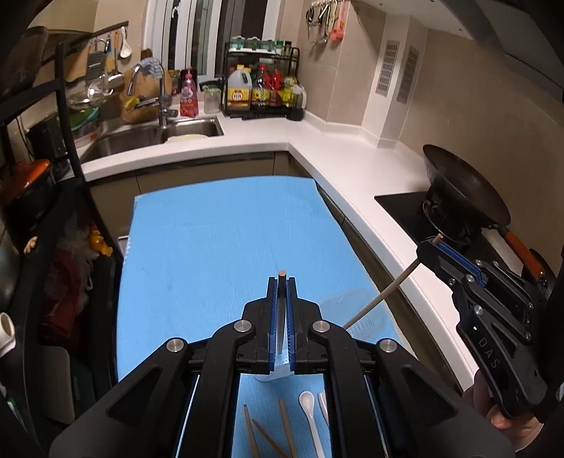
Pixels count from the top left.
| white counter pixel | x=317, y=140 |
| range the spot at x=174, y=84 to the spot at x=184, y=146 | 22.2 in |
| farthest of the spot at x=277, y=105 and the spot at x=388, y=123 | the spot at x=277, y=105 |
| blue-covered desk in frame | yep |
